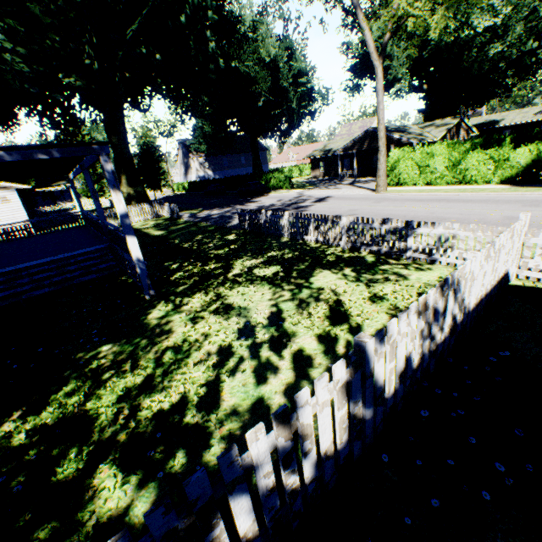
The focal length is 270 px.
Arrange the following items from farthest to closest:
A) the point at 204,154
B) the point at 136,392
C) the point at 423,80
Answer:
the point at 204,154 → the point at 423,80 → the point at 136,392

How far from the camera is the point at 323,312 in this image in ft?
21.3

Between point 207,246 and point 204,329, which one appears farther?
point 207,246

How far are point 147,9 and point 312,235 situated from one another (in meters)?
13.9

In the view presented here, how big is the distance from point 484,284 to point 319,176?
44.6 metres

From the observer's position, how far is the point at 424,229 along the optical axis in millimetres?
7930

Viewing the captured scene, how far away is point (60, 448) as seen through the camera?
396cm

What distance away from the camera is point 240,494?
2.05 m

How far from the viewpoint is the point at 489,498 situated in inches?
108

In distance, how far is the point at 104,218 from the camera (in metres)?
11.6

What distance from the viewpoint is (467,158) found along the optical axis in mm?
19609

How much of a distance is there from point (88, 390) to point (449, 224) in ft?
30.4

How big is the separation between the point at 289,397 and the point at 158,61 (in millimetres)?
26553

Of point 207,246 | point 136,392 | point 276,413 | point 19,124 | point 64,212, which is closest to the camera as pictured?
point 276,413

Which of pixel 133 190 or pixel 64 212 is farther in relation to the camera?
pixel 64 212

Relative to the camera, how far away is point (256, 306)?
7211 millimetres

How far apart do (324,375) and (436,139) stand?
120 ft

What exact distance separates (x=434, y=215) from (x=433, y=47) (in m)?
30.6

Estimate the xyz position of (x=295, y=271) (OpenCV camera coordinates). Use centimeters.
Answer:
(81, 1, 912)

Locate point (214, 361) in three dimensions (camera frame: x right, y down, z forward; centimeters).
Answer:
(-111, 178, 534)

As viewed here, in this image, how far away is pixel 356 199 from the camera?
21156mm

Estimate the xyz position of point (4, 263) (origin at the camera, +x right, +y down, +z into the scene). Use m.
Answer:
(-11.12, -0.30, 11.31)

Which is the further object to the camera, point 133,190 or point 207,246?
point 133,190
